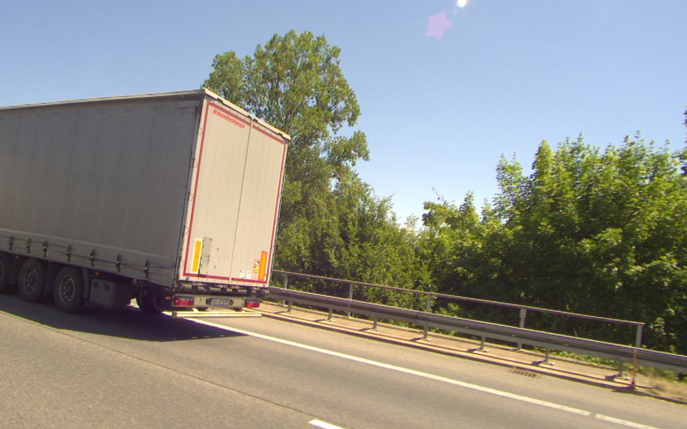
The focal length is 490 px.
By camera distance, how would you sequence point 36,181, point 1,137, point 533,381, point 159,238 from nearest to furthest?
point 159,238 < point 533,381 < point 36,181 < point 1,137

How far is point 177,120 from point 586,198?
11906 millimetres

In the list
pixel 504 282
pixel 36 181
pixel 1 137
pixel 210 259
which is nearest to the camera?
pixel 210 259

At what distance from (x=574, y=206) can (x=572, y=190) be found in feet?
1.47

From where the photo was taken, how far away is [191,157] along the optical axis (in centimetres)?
776

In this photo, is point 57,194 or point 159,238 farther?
point 57,194

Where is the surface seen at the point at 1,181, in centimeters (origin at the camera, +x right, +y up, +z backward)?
(-759, 73, -1033)

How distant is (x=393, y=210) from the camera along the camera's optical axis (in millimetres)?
17512

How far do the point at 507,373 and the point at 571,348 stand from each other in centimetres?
168

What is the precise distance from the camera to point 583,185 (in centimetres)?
1535

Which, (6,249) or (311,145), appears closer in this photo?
(311,145)

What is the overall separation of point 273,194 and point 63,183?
14.6 feet

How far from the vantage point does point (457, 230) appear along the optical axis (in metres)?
18.8

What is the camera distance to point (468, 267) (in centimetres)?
1623

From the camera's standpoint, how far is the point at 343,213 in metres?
18.4

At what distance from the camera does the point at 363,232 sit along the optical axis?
1675 centimetres

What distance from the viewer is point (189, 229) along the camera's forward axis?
757cm

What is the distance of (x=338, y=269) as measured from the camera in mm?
15934

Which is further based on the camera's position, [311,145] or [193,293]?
[311,145]

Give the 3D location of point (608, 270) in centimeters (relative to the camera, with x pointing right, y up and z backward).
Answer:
(649, -136, -1276)

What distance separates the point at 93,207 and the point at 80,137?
149cm

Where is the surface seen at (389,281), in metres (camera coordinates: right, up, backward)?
(1.42, -2.04, -15.52)

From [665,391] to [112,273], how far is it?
10.2m
